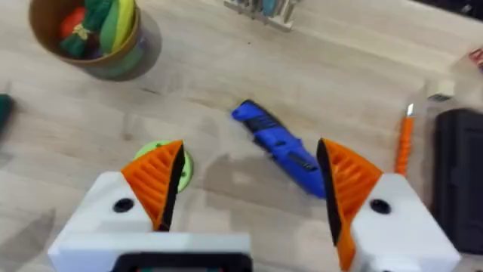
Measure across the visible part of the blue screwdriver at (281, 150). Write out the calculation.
Real size ≈ 5.0 cm
Edges: (273, 159), (295, 136)
Apparent size = √((295 - 273)² + (159 - 136)²) = 32 px
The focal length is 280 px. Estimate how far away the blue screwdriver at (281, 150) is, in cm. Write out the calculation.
Distance from the camera = focal length × real size / apparent size = 280 × 5.0 / 32 = 43.8 cm
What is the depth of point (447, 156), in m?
0.46
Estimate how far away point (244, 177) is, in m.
0.46
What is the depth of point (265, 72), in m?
0.49
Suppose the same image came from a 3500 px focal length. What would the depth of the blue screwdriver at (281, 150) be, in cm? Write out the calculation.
Distance from the camera = focal length × real size / apparent size = 3500 × 5.0 / 32 = 546.9 cm
